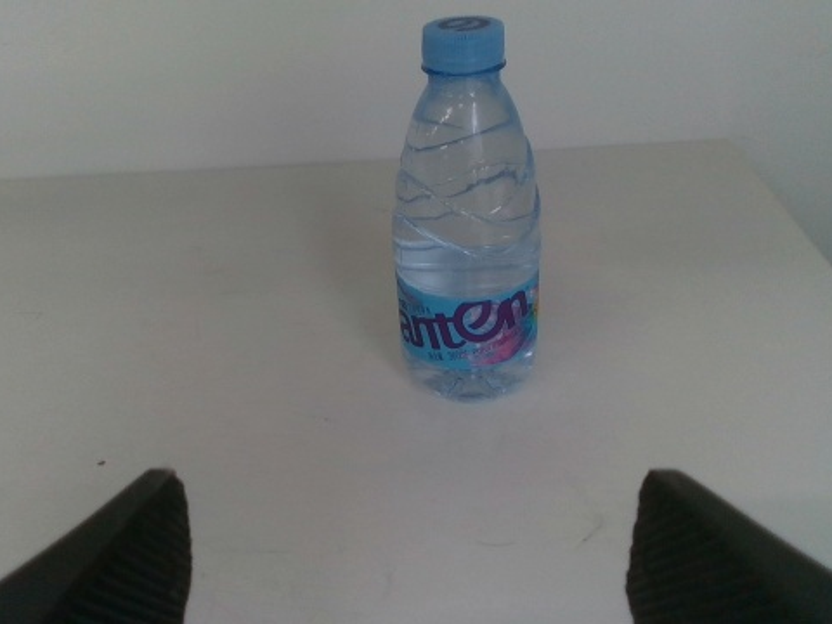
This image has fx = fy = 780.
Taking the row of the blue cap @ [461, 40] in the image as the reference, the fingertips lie below it.
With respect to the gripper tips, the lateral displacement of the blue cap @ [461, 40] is 25 millimeters right.
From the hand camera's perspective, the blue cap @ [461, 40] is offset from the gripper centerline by 64 millimeters up.
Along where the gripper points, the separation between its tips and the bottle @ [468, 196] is 205 millimeters.
